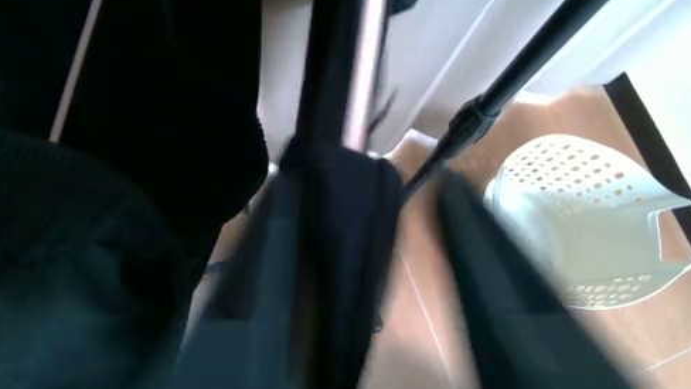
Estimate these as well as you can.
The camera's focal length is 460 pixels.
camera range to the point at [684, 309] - 1265 mm
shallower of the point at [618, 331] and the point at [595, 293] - The point at [595, 293]
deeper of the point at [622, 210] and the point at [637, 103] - The point at [637, 103]
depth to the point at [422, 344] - 1143 mm
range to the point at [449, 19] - 716 mm
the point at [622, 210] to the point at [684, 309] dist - 436 mm
